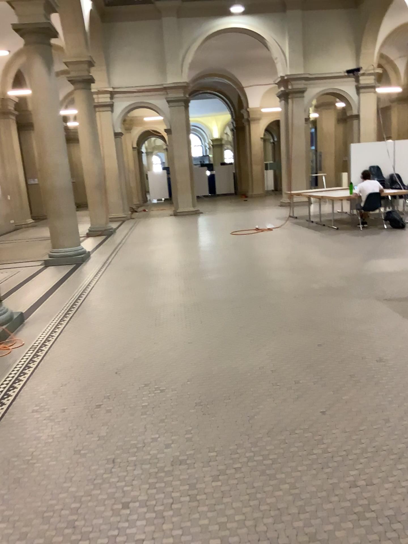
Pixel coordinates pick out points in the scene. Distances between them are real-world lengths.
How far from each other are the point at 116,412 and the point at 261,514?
1.24 meters

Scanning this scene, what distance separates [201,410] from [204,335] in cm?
130

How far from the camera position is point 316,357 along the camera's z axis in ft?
11.5

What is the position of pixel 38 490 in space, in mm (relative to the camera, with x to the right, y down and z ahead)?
(-810, 1105, 2221)

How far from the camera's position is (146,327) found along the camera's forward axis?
14.6ft

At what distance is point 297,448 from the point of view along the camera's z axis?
239 cm

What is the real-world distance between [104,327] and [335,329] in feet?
7.36

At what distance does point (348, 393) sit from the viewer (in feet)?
9.55

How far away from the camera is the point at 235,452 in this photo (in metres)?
2.40

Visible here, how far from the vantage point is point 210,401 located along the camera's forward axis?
116 inches

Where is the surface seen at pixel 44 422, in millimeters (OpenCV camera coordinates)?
(-1000, 990, 2852)

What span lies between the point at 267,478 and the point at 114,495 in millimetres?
737

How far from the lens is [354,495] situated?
2.03m

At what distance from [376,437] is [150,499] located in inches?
48.3

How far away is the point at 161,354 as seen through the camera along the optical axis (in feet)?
12.4

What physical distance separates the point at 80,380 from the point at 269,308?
7.04 ft

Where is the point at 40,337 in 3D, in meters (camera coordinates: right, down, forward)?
(-1.58, 0.70, 4.39)

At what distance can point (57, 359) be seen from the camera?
385 centimetres
